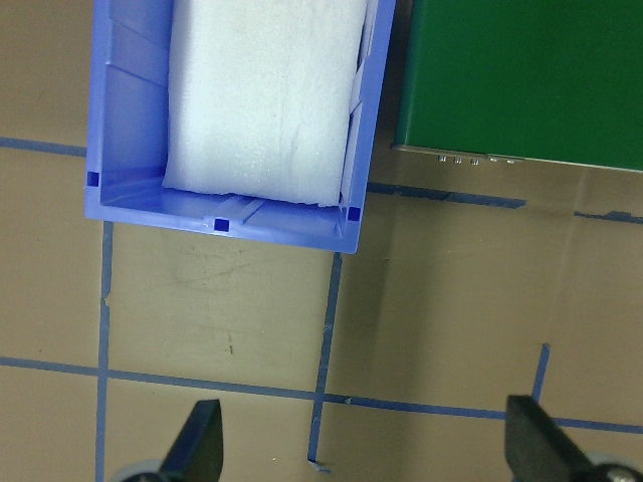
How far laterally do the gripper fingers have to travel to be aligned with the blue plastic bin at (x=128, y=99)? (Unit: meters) Left: 0.162 meters.
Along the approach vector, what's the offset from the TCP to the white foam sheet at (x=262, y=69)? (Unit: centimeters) 27.8 centimeters.
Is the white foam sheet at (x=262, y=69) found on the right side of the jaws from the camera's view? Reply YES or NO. NO.
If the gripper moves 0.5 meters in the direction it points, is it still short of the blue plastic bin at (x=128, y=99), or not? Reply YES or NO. NO.
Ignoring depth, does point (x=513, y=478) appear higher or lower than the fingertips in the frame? Lower.
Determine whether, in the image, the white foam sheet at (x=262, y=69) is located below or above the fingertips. Above.
